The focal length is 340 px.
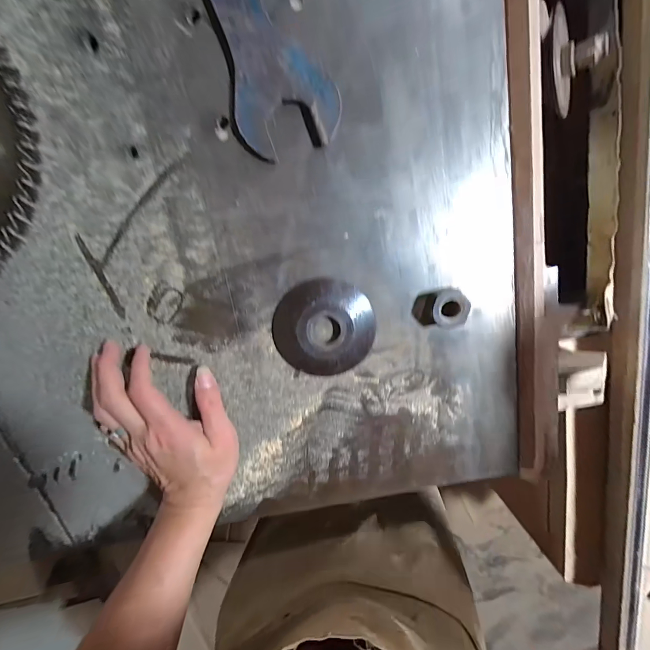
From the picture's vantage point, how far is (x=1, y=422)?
35.9 centimetres

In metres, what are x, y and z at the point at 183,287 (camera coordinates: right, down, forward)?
(-0.137, -0.036, 0.329)

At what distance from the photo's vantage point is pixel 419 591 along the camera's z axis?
484 mm

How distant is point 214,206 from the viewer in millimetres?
315

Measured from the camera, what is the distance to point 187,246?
0.321 meters

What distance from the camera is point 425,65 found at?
0.990 feet

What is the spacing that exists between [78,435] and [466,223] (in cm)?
45.6

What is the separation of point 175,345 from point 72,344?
0.101 meters

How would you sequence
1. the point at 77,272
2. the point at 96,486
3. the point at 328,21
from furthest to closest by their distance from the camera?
the point at 96,486
the point at 77,272
the point at 328,21

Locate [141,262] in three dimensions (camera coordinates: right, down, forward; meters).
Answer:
(-0.175, -0.060, 0.322)

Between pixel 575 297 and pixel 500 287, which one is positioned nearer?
pixel 500 287

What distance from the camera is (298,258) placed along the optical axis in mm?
329

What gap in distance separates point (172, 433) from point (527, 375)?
0.363 meters

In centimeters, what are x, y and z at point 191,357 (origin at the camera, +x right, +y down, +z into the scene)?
(-13.5, 3.2, 34.3)

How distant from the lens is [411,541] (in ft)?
1.824

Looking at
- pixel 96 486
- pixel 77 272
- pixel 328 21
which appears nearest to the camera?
pixel 328 21

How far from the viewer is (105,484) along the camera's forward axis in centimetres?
38.0

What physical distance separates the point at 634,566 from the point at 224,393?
75.3 cm

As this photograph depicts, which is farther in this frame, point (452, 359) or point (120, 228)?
point (452, 359)

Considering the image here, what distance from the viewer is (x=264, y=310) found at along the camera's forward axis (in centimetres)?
33.7

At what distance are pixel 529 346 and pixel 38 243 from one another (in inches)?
19.61

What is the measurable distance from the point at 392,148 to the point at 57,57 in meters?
0.305

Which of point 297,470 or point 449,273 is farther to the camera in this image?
point 297,470
